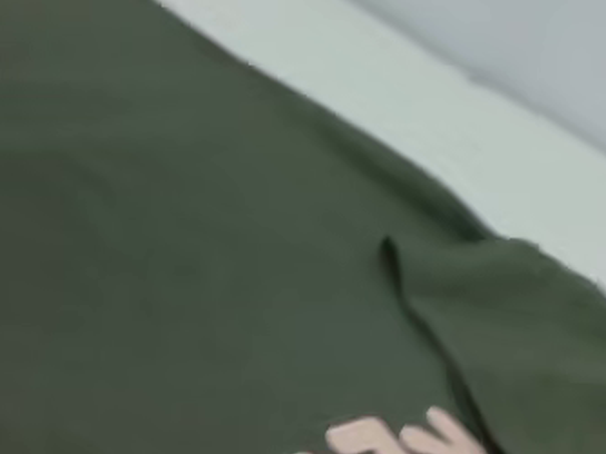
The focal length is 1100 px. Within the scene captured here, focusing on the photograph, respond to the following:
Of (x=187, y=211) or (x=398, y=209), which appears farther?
(x=398, y=209)

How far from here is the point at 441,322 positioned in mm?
493

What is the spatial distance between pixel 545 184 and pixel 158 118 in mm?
323

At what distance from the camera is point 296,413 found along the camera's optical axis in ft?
1.281

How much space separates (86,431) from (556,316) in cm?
26.7

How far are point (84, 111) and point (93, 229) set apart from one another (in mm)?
121

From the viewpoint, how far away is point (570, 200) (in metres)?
0.780

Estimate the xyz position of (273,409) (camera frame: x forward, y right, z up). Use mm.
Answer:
(387, -10, -63)

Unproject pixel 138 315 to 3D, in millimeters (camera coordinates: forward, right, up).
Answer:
(409, -60, -32)

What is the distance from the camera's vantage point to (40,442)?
324mm

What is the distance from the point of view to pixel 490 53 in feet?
3.277

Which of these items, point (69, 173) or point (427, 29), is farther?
point (427, 29)

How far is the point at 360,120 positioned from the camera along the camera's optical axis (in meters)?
0.739

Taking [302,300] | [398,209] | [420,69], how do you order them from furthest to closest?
[420,69] > [398,209] > [302,300]

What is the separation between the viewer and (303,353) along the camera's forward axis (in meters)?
0.431

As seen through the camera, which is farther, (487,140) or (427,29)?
(427,29)

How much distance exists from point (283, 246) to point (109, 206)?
0.279ft

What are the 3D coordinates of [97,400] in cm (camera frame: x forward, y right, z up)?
(35.4, -6.5, -5.5)

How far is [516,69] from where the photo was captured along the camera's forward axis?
986mm

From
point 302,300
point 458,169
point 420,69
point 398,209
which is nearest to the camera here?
point 302,300

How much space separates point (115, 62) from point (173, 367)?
0.973 ft

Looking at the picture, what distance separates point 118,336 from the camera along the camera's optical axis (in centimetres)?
39.2
